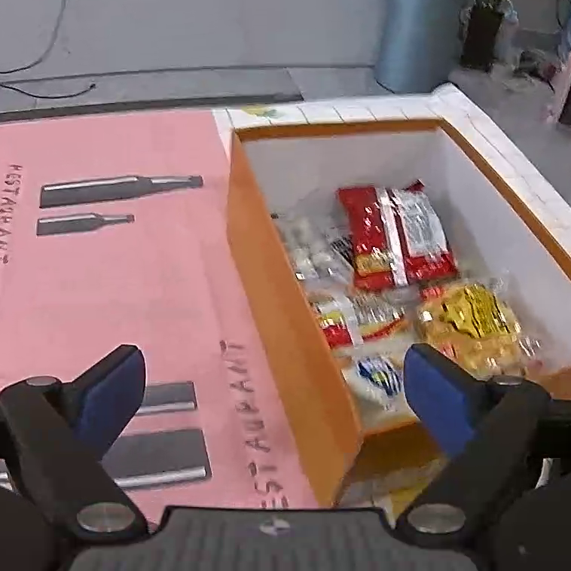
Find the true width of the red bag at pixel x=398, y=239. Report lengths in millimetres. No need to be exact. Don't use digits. eighty-one millimetres
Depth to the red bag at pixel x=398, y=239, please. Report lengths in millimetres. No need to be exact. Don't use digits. four hundred eighty-three millimetres
